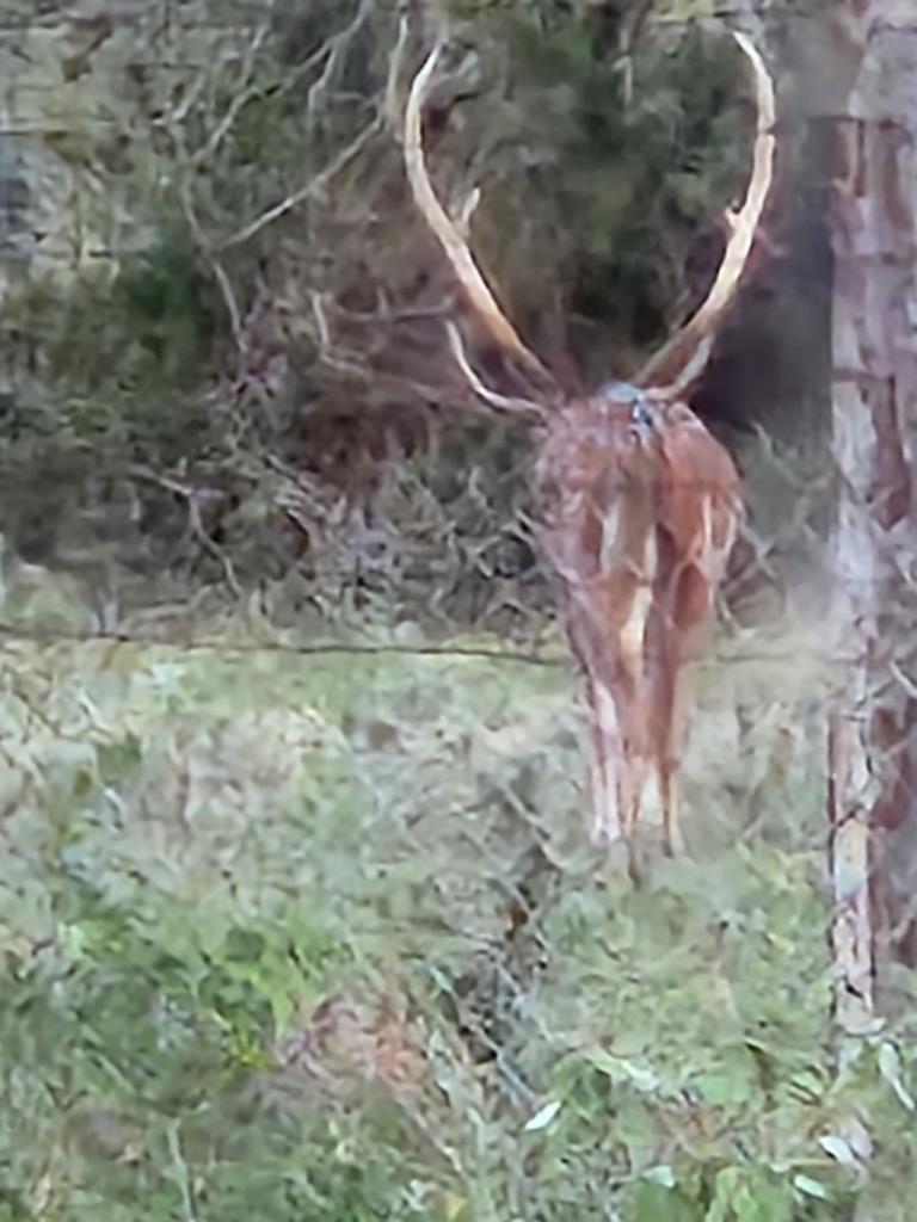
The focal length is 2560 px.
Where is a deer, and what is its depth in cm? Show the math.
Pixel: (617, 492)
Edge pixels: (441, 39), (666, 852)
Size in pixels = sqrt((666 - 441)**2 + (852 - 39)**2) = 844 px
Physical size ~ 160.0 cm
Distance = focal length * physical size / size in pixels = 2560 * 160.0 / 844 = 485.3 cm
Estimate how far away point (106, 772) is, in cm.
497.2
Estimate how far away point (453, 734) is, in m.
4.908
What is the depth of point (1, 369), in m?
4.921
